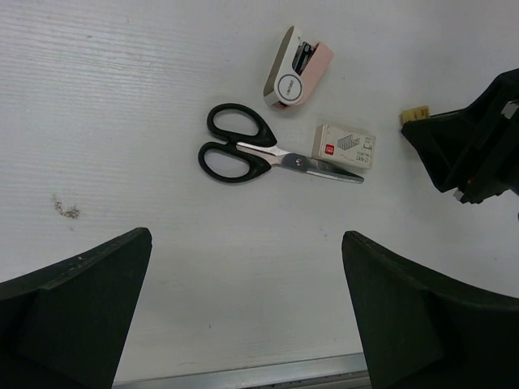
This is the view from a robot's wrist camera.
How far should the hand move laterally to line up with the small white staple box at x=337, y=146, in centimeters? 7.6 centimeters to the right
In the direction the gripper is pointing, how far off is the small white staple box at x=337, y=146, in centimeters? 13.0 centimeters
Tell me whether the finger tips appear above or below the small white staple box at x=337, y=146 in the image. below
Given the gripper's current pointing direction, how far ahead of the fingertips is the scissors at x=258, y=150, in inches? 4.7 inches
